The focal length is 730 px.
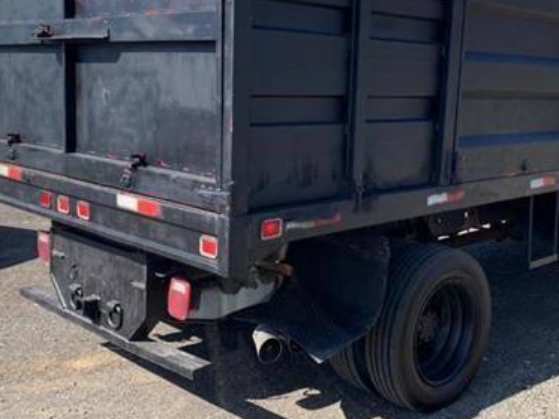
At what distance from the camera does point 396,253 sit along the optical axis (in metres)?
3.92

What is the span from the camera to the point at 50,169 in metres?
4.08

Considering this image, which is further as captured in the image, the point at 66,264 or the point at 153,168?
the point at 66,264

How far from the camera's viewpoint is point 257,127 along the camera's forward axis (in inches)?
120

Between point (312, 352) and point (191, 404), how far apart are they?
91 cm

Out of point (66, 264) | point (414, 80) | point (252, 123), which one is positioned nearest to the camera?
point (252, 123)

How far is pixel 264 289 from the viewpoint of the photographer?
12.4 feet

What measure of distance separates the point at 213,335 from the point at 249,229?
6.99ft

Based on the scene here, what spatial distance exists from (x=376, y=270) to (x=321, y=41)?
121 cm

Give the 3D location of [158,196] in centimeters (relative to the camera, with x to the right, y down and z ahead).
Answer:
(-55, -6, 337)

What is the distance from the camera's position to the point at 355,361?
3.90 m

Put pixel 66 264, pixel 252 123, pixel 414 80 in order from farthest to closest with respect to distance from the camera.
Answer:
1. pixel 66 264
2. pixel 414 80
3. pixel 252 123

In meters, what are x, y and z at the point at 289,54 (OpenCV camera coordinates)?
(0.04, -0.66, 3.09)

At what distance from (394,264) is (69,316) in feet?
6.10

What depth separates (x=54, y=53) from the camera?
157 inches

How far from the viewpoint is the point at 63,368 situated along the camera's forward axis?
15.0 ft

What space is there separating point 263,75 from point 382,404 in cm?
211

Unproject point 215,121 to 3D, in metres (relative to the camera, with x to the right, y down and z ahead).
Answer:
(-0.27, -0.37, 3.05)

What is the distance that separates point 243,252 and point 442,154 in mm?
1383

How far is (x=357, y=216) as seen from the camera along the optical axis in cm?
343

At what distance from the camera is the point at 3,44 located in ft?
14.2

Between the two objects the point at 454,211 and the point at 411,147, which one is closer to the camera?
the point at 411,147

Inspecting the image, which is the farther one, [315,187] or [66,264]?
[66,264]
